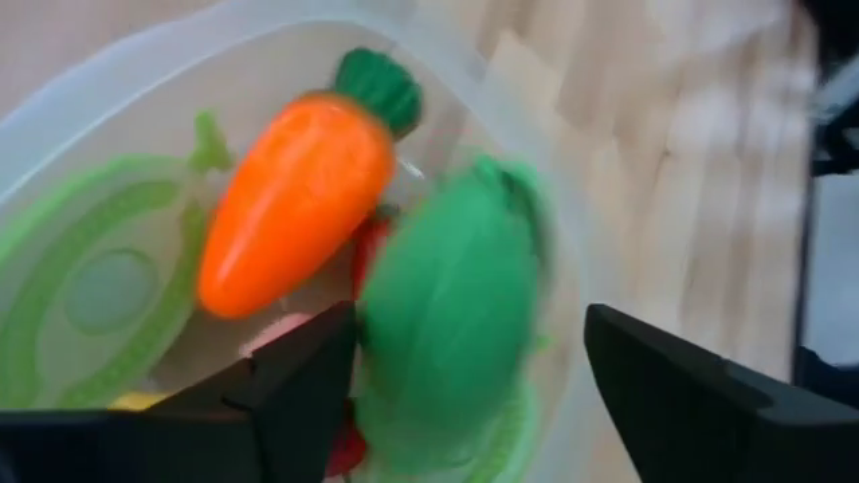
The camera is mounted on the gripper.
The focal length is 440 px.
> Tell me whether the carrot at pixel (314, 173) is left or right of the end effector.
left
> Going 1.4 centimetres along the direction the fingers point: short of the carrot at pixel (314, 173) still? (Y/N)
Y
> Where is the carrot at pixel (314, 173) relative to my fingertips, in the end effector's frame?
left 4.5 centimetres, up 3.1 centimetres and forward 3.2 centimetres
